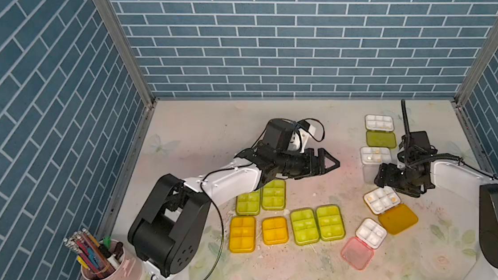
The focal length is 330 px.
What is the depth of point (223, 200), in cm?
58.8
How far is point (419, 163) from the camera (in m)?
0.734
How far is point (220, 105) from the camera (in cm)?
120.5
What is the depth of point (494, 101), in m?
1.079
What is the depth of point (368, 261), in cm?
86.1
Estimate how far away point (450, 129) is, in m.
1.170
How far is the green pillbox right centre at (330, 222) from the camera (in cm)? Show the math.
True size: about 9.8 cm
Edge pixels: (327, 205), (333, 240)
Size in the image = sqrt((333 - 327)^2 + (240 - 205)^2) = 36 px
Depth = focal length * true size / size in the image = 330 * 9.8 / 36 = 89.8 cm
